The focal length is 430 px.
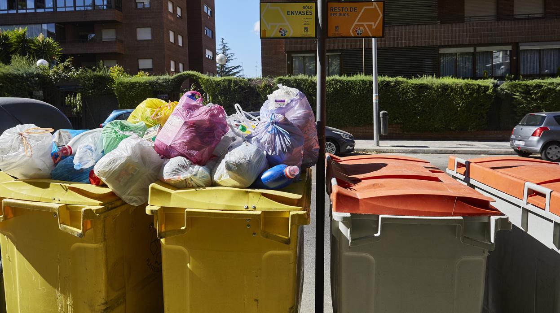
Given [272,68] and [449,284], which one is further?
[272,68]

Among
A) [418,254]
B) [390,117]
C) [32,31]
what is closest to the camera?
[418,254]

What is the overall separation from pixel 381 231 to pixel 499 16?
86.8ft

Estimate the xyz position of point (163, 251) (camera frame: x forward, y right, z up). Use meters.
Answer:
(2.43, -0.65, -0.53)

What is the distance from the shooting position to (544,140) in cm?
1298

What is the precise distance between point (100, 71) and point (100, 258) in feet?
71.9

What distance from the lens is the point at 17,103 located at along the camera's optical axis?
16.1 ft

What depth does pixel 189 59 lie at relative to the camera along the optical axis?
48750 millimetres

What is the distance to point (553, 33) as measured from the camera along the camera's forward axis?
23203mm

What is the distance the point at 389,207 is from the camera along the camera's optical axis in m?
2.21

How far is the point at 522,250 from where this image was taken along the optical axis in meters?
2.66

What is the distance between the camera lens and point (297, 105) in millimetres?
2912

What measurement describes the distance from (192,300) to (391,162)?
1.94 m

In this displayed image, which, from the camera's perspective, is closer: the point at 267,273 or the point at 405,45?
the point at 267,273

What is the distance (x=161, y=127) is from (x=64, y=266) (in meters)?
1.17

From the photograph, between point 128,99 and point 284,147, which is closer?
point 284,147

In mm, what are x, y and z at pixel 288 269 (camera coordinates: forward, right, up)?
(2312, 45, -604)

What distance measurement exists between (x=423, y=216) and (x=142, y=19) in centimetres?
3963

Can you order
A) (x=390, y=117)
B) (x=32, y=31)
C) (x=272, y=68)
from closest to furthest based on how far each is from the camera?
(x=390, y=117) → (x=272, y=68) → (x=32, y=31)

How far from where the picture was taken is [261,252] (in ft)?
7.60

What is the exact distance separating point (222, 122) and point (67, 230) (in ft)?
3.57

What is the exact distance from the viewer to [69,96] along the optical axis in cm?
2203

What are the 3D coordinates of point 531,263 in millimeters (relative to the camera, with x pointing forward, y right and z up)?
(2578, 1490, -633)
